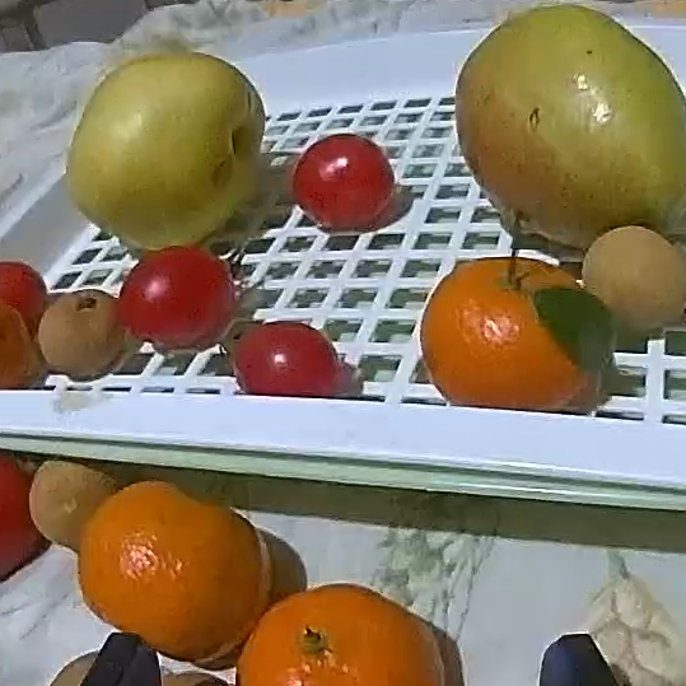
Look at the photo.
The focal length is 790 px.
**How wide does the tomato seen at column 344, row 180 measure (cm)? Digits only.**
3.3

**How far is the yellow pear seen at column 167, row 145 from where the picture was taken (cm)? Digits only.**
23.0

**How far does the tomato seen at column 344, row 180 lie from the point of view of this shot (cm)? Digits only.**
24.0

